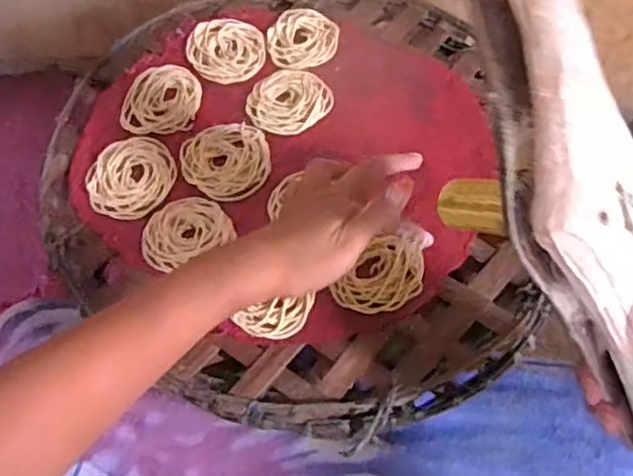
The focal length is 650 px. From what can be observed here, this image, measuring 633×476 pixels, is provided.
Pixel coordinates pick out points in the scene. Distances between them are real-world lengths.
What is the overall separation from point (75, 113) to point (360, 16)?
280 mm

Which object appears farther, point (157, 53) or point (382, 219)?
point (157, 53)

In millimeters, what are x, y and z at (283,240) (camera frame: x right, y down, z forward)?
(-21, 1, 407)

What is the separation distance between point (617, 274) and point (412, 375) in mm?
178

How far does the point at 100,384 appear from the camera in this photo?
362 millimetres

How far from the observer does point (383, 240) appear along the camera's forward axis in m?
0.503

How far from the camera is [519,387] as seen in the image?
545 millimetres

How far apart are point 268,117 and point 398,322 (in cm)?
21.4

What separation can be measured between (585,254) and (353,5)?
403 millimetres

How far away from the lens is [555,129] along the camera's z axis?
31.3 cm

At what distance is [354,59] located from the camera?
23.47 inches

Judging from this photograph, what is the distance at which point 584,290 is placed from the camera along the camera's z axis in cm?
32.9

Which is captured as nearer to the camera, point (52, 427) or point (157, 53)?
point (52, 427)

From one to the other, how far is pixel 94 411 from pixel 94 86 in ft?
1.068

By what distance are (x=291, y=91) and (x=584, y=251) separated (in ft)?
1.074

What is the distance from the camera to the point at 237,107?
0.574 m

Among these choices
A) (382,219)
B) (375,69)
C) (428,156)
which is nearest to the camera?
(382,219)

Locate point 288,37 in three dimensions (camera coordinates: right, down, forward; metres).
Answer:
(-0.026, -0.185, 0.606)

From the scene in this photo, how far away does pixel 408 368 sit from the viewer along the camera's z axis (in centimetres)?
46.5

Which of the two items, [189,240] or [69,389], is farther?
[189,240]

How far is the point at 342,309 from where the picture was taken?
0.475m

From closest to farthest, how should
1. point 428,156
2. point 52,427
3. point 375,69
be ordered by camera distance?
point 52,427, point 428,156, point 375,69

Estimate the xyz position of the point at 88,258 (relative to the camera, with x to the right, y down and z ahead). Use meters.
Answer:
(-0.175, 0.016, 0.503)
